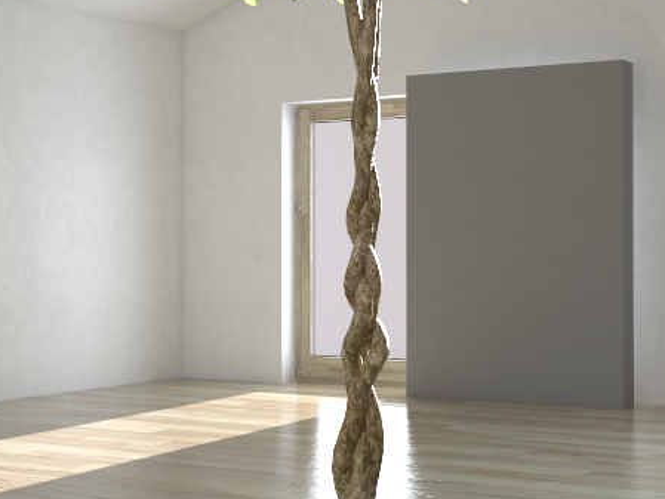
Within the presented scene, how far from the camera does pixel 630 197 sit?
27.6ft

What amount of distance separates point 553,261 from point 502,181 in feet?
2.13

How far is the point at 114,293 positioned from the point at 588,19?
4058 mm

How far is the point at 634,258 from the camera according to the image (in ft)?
28.2

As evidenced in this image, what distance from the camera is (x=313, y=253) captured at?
1025 cm

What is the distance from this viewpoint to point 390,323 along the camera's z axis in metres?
9.87

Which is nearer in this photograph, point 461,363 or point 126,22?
point 461,363

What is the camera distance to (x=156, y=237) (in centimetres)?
1043

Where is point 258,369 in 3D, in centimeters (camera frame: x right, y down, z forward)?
(-57, 93, 1027)

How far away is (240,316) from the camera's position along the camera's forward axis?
1037 centimetres

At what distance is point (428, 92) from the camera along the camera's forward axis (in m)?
9.08

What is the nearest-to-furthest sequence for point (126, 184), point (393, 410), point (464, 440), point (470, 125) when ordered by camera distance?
point (464, 440) → point (393, 410) → point (470, 125) → point (126, 184)

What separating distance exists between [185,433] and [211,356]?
10.2ft

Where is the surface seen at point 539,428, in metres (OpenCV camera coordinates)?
(1.18, 1.02, 7.43)

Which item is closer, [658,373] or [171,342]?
[658,373]

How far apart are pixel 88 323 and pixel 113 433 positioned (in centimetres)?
247

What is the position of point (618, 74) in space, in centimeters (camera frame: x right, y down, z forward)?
(183, -112, 831)

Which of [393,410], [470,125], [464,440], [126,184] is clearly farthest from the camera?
[126,184]

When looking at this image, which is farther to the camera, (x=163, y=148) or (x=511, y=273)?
(x=163, y=148)

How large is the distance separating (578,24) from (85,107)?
3636 mm

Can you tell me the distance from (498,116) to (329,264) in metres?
2.05

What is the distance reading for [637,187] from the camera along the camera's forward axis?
28.1 ft

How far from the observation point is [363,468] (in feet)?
5.01
